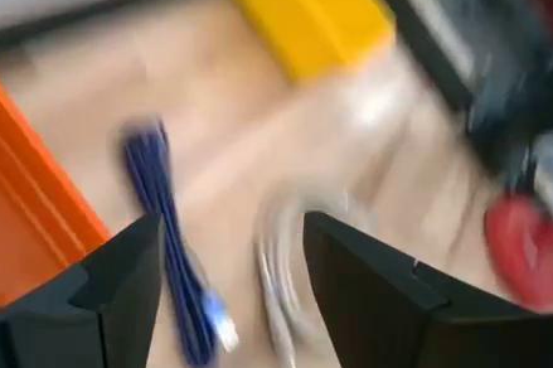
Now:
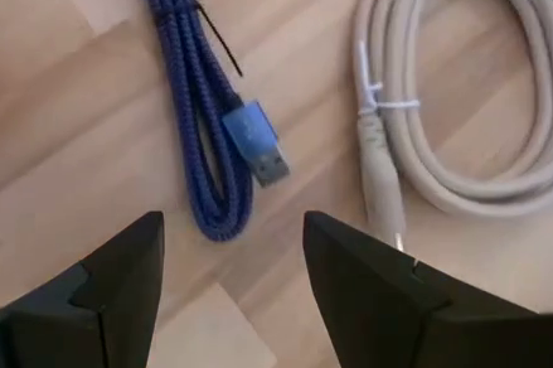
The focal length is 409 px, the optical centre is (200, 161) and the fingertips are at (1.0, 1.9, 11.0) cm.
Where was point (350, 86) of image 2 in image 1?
[259, 282]
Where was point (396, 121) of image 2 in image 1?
[283, 295]
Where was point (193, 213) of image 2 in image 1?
[183, 359]
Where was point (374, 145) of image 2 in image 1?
[275, 313]
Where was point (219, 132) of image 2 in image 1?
[195, 303]
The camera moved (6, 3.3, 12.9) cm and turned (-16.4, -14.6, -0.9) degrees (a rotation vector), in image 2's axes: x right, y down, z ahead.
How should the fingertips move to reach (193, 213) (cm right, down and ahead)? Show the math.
Same point in image 1: (183, 359)
Lens distortion: small
Without the rotation = (183, 359) rotated by (16.4, 14.6, 0.9) degrees = (284, 231)
Parallax in x = 284 - 193 = 91 px
Pixels from centre = 284 - 200 = 84 px
Depth = (focal length × move right - pixels from centre × move ahead) / parallax = (409 × 6 - 84 × 12.9) / 91 = (2454 - 1083.6) / 91 = 1370.4 / 91 = 15.1 cm
Right of the camera = (x - centre x) × depth / focal length = (193 - 200) × 15.1 / 409 = -0.3 cm
Down from the camera = (y - centre y) × depth / focal length = (213 - 161) × 15.1 / 409 = 1.9 cm
Offset = (right, down, depth) - fingertips = (-0.3, 1.9, 15.1) - (1.0, 1.9, 11.0) = (-1.3, 0.0, 4.1) cm
Between the fingers? no
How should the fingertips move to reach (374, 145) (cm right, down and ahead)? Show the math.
Same point in image 1: (275, 313)
Lens distortion: small
Without the rotation = (275, 313) rotated by (16.4, 14.6, 0.9) degrees = (381, 198)
Parallax in y = 198 - 145 = 53 px
Pixels from centre = 198 - 161 = 37 px
Depth = (focal length × move down - pixels from centre × move ahead) / parallax = (409 × 3.3 - 37 × 12.9) / 53 = (1349.7 - 477.3) / 53 = 872.4 / 53 = 16.5 cm
Right of the camera = (x - centre x) × depth / focal length = (374 - 200) × 16.5 / 409 = 7.0 cm
Down from the camera = (y - centre y) × depth / focal length = (145 - 161) × 16.5 / 409 = -0.6 cm
Offset = (right, down, depth) - fingertips = (7.0, -0.6, 16.5) - (1.0, 1.9, 11.0) = (6.0, -2.5, 5.5) cm
Between the fingers? no
